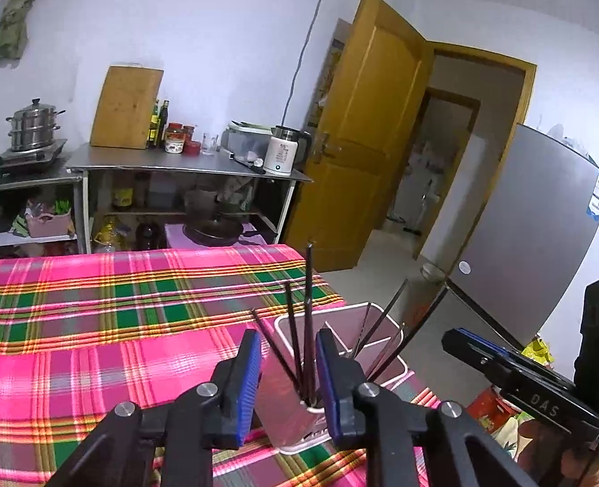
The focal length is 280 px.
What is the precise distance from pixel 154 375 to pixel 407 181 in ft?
12.476

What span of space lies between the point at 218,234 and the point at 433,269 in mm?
2355

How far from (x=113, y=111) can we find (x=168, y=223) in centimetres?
71.7

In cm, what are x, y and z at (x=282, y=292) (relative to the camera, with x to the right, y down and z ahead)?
(-3.3, 9.8, 54.0)

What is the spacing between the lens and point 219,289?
1.602ft

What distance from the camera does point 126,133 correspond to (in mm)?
1134

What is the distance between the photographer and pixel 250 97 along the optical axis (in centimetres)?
147.9

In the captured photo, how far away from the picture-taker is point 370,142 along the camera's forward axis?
1682mm

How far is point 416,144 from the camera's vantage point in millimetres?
3329

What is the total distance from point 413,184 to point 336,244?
2.281 m

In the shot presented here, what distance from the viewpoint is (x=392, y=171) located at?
1962mm

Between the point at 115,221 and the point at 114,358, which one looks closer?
the point at 114,358

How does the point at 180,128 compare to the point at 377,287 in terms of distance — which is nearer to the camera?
the point at 180,128

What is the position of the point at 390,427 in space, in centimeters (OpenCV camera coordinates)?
(2.5, 4.8, 5.8)

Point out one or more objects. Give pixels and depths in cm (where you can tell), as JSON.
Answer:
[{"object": "pink-green plaid table", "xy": [92, 334], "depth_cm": 29.6}, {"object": "pale pink utensil holder", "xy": [294, 419], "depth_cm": 22.6}, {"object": "wooden door", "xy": [365, 141], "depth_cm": 165.7}, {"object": "grey fridge", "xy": [531, 244]}]

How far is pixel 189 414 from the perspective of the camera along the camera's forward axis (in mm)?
61

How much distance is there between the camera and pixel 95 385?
23.4cm

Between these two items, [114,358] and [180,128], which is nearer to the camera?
[114,358]
